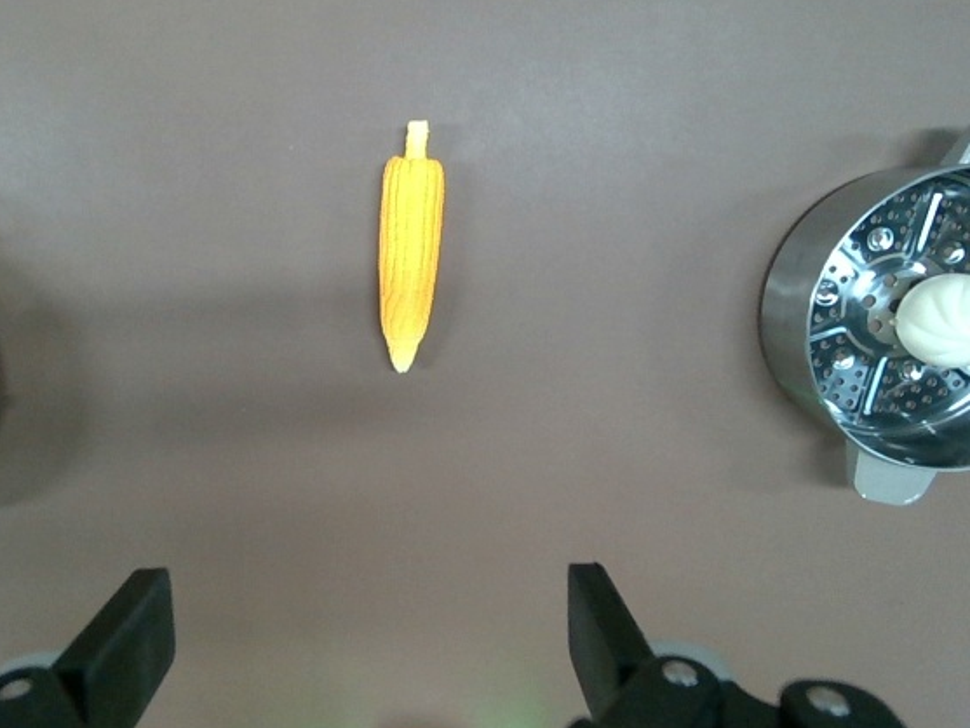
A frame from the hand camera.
Q1. What is the depth gap between the gripper fingertips and the corn, along the approach direction only?
a. 40 cm b. 22 cm
A1. a

Q2. In the wrist-mounted camera's frame, is an up or a down shift needed to point at the corn?
a. down b. up
A2. b

Q3. I need to line up with the corn. How far sideways? Round it.
A3. 1 cm to the right.

